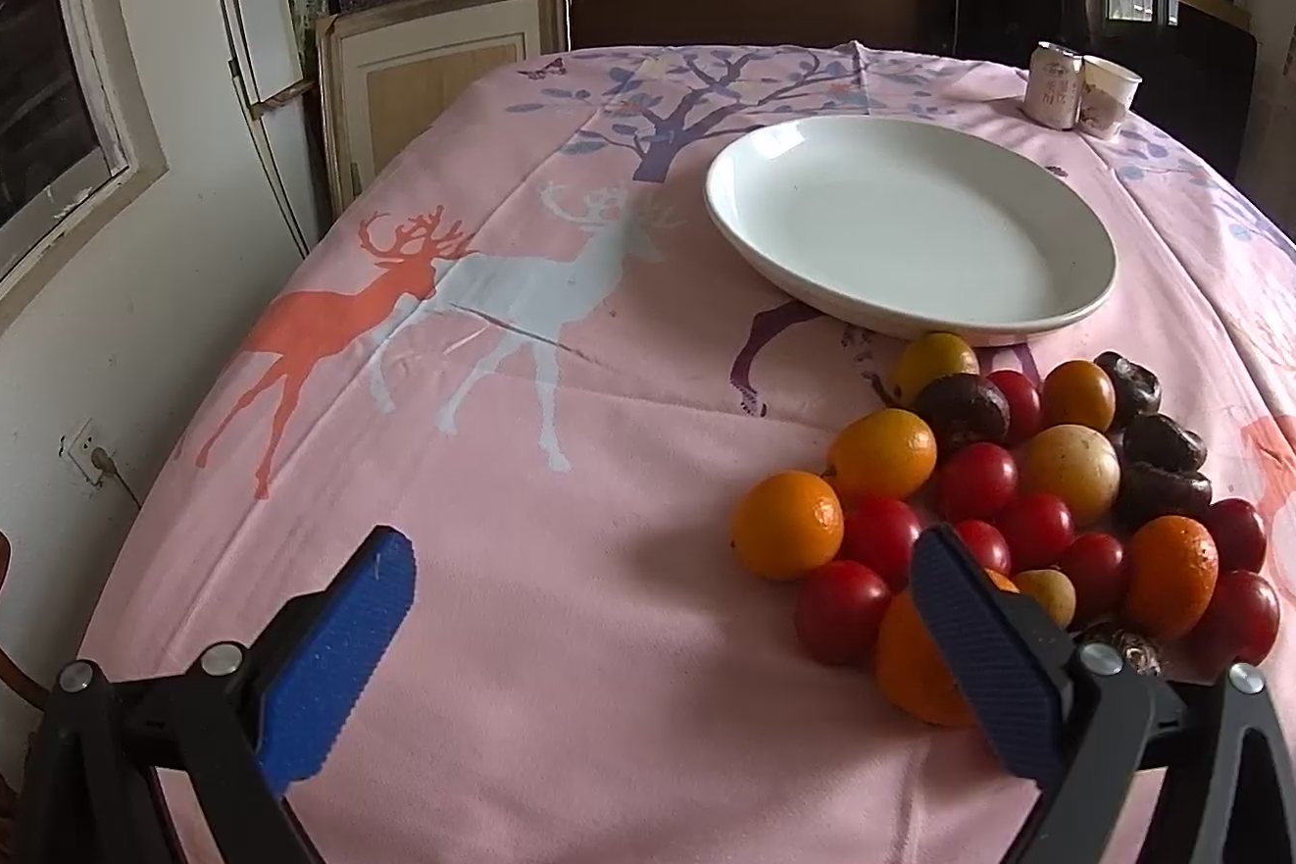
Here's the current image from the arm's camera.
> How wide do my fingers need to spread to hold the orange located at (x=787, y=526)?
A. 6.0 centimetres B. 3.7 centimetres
B.
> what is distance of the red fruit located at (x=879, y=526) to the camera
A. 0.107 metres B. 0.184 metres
B.
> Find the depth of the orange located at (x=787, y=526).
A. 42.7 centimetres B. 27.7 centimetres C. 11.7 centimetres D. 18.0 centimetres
D.
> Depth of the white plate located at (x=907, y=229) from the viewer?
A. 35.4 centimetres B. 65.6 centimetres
A.
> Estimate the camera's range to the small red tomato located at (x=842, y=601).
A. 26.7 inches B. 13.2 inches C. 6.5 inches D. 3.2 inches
C.
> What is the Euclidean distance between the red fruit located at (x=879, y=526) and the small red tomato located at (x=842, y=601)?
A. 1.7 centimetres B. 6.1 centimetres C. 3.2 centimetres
C.
